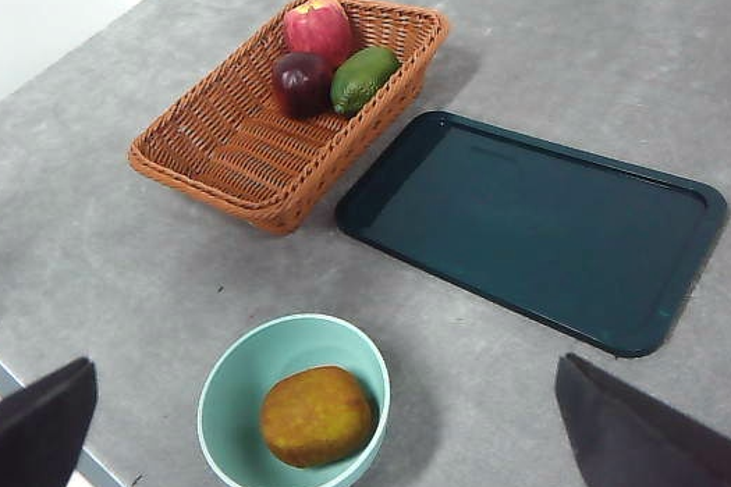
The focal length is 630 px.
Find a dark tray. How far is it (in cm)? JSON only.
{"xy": [538, 228], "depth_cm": 48.4}
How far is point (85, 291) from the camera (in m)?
0.553
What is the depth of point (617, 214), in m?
0.476
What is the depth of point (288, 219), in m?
0.520
